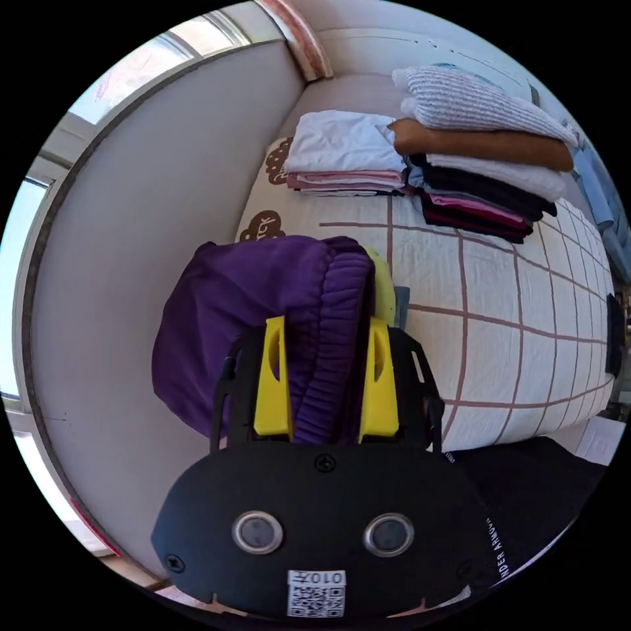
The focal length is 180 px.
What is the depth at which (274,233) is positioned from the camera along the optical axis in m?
0.522
